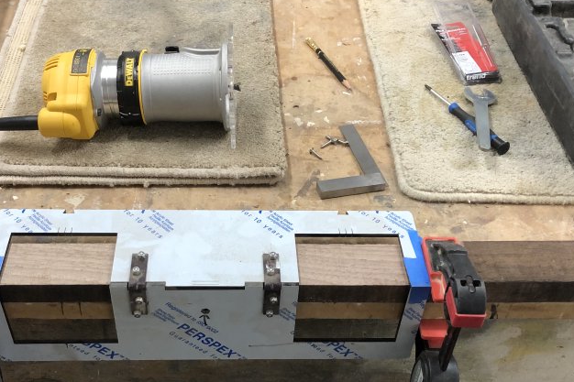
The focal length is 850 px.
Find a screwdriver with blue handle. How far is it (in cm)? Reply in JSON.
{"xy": [469, 121], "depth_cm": 95.5}
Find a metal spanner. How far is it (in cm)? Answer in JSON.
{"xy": [481, 114], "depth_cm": 95.6}
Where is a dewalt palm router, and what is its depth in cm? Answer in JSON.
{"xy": [130, 92], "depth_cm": 89.6}
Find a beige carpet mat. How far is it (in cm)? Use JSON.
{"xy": [137, 16], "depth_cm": 107.2}
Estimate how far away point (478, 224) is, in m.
0.863
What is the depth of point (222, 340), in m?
0.798
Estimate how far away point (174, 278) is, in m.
0.739
